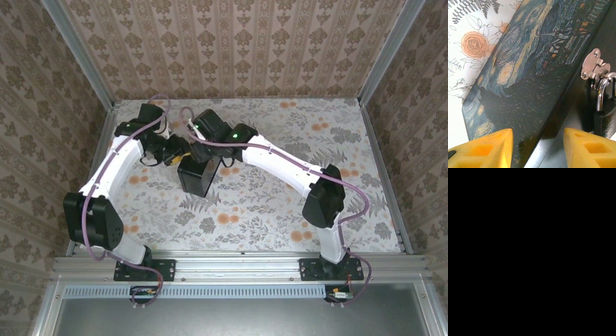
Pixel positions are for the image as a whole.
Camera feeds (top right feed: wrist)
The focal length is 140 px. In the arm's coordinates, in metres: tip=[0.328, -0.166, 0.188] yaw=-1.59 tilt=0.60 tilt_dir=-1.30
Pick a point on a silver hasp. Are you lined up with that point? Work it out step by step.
Silver hasp: pixel (594, 64)
Spot straight below the gripper: (538, 134)
Gap right in the image ≈ 0.038 m
Gap up in the image ≈ 0.046 m
Image right, in the arm's axes = (cos(yaw), sin(yaw)) = (cos(-1.59), sin(-1.59)) = (-0.019, -1.000)
Image up, in the arm's axes = (-sin(yaw), cos(yaw)) = (1.000, -0.019)
Move = gap right · image right + gap up · image up = 0.038 · (-0.019, -1.000) + 0.046 · (1.000, -0.019) = (0.045, -0.039) m
Goal = tip + move = (0.328, -0.166) + (0.045, -0.039) = (0.373, -0.205) m
Length of the move = √(0.045² + (-0.039)²) = 0.060 m
Lined up (within 0.02 m)? 0.060 ≥ 0.02, so no
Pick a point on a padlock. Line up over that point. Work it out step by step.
Padlock: pixel (607, 117)
Spot straight below the gripper: (538, 134)
Gap right in the image ≈ 0.052 m
Gap up in the image ≈ 0.004 m
Image right, in the arm's axes = (cos(yaw), sin(yaw)) = (cos(-1.59), sin(-1.59)) = (-0.019, -1.000)
Image up, in the arm's axes = (-sin(yaw), cos(yaw)) = (1.000, -0.019)
Move = gap right · image right + gap up · image up = 0.052 · (-0.019, -1.000) + 0.004 · (1.000, -0.019) = (0.003, -0.052) m
Goal = tip + move = (0.328, -0.166) + (0.003, -0.052) = (0.331, -0.218) m
Length of the move = √(0.003² + (-0.052)²) = 0.052 m
Lined up before the move (within 0.02 m)? 0.052 ≥ 0.02, so no
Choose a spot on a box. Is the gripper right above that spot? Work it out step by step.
Box: pixel (528, 70)
Spot straight below the gripper: (538, 134)
Gap right in the image ≈ 0.015 m (measured in the arm's xy plane; from this camera angle, the point appears left of the landing spot)
Gap up in the image ≈ 0.037 m
Image right, in the arm's axes = (cos(yaw), sin(yaw)) = (cos(-1.59), sin(-1.59)) = (-0.019, -1.000)
Image up, in the arm's axes = (-sin(yaw), cos(yaw)) = (1.000, -0.019)
Move = gap right · image right + gap up · image up = 0.015 · (-0.019, -1.000) + 0.037 · (1.000, -0.019) = (0.037, -0.016) m
Goal = tip + move = (0.328, -0.166) + (0.037, -0.016) = (0.365, -0.182) m
Length of the move = √(0.037² + (-0.016)²) = 0.040 m
Lined up (within 0.02 m)? 0.040 ≥ 0.02, so no
